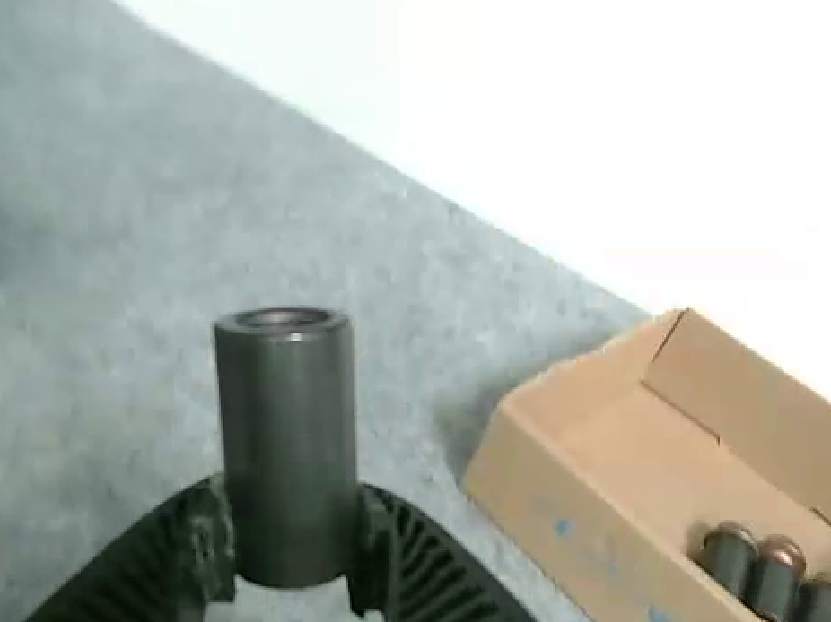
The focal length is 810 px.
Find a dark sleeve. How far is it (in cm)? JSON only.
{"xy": [284, 449], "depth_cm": 11.3}
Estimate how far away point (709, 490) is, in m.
0.372
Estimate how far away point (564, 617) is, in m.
0.301
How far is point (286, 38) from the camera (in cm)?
57.9
